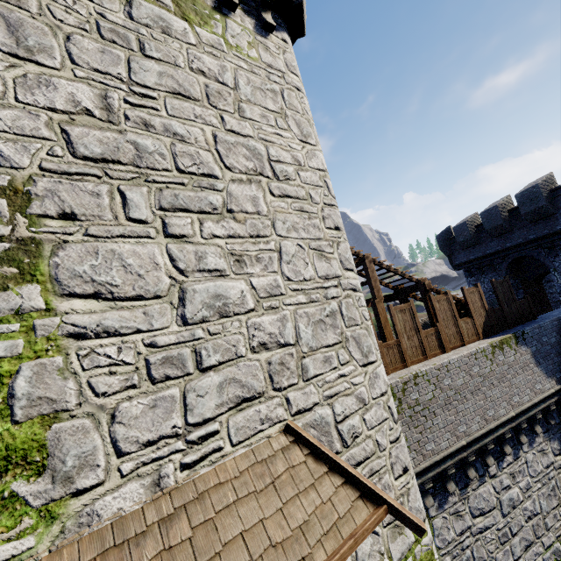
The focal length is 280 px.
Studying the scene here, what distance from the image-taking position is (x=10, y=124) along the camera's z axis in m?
3.17

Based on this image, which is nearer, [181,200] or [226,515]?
[226,515]

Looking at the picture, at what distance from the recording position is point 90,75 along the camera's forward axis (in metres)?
3.85

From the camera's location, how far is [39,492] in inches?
100

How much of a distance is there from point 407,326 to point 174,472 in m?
9.01

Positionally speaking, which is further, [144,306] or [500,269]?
[500,269]

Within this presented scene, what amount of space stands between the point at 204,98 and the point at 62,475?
5.58 m

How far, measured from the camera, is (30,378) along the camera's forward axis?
8.89 feet

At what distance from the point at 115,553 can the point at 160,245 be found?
324cm

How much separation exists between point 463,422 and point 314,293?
796cm

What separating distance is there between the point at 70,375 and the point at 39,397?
29 cm

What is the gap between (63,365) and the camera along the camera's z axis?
2879mm

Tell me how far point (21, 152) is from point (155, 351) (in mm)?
2704

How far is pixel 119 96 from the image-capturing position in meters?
4.02

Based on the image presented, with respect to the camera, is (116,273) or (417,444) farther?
(417,444)

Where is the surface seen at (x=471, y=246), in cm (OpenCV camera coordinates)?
(1373, -243, 2020)

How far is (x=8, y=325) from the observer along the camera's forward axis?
272 centimetres

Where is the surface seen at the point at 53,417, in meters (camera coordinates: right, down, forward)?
(-2.21, 1.33, 2.73)

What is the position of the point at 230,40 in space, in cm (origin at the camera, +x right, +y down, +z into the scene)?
(-103, -490, 573)

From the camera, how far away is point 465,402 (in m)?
9.38

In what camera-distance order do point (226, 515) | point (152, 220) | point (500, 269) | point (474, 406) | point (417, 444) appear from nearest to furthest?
point (226, 515), point (152, 220), point (417, 444), point (474, 406), point (500, 269)

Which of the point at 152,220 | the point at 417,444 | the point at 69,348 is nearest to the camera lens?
the point at 69,348

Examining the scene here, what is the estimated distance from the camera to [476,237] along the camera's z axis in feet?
64.4
